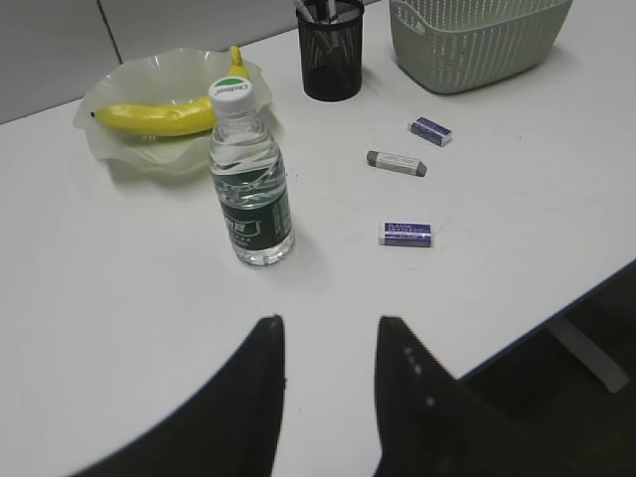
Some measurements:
Q: How wide does the hand have to open to take the bottle? I need it in inches.
A: 2.1 inches
Q: What's the distance from my viewpoint to the bottle? I need it in inches.
A: 14.3 inches
